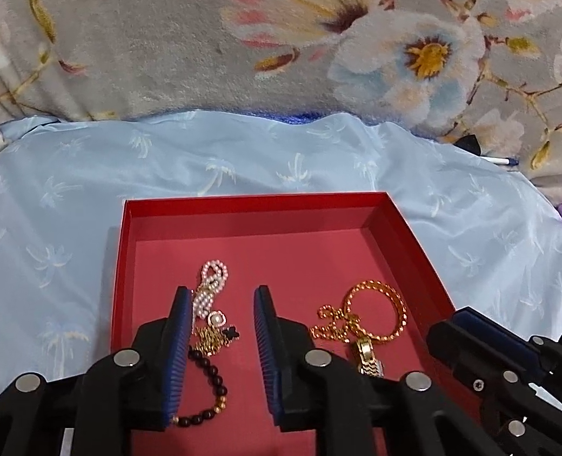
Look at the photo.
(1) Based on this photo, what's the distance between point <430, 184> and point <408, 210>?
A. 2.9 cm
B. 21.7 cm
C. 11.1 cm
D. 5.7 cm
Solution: D
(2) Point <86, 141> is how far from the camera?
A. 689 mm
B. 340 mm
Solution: B
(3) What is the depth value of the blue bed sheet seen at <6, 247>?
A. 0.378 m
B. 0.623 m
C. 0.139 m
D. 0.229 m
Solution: D
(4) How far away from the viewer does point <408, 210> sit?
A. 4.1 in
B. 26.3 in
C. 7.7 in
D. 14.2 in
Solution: D
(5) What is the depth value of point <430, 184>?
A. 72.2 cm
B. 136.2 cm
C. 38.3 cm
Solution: C
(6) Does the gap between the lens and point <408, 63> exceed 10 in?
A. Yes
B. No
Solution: A
